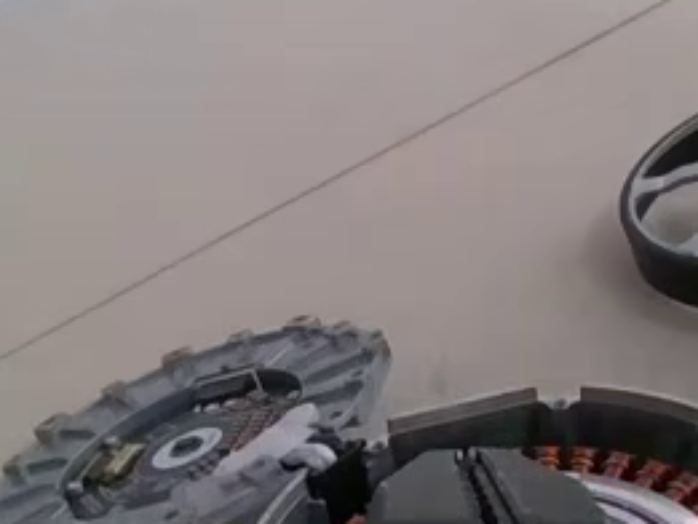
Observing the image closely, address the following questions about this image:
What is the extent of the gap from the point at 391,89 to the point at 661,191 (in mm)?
152

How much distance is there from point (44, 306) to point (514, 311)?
0.428 feet

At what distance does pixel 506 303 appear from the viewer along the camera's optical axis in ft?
0.838

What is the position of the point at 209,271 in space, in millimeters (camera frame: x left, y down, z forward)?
(39, 3, 295)

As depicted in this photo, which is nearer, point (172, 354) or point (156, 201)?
point (172, 354)

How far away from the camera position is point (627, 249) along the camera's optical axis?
0.270 meters

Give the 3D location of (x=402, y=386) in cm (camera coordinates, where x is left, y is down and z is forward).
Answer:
(-1.2, 2.8, 23.2)

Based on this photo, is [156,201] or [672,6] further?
[672,6]

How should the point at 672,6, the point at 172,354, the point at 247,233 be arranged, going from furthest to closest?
the point at 672,6 > the point at 247,233 > the point at 172,354

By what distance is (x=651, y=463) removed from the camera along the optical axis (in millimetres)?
166

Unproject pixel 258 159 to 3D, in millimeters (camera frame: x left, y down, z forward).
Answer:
(31, -34, 363)

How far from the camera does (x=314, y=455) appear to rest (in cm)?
17.2

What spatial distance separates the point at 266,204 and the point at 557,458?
17.5 centimetres

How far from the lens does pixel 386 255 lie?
0.287 meters

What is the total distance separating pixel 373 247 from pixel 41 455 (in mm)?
115

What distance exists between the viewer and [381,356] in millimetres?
208

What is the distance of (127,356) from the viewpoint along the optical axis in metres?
0.262

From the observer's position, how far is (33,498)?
0.196 metres

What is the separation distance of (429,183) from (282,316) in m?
0.081

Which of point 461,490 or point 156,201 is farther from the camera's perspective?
point 156,201

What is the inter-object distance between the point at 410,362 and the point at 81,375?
8.2 cm

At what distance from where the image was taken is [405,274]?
0.276 m

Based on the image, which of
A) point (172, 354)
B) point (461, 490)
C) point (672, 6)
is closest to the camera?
point (461, 490)
